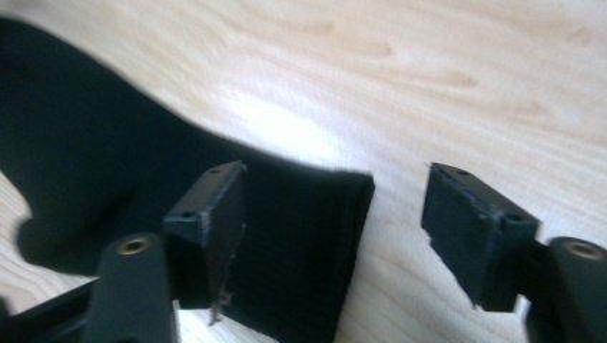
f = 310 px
If you measured from the camera, how much farther would pixel (574, 190) be than pixel (198, 233)? Spell it out.
Answer: Seven centimetres.
checking depth order, the sock at (301, 242) or pixel (518, 15) nearer the camera?
Answer: The sock at (301, 242).
Where along the depth axis is pixel (52, 60), counting from the camera? Spell it out.
Answer: Twenty centimetres.
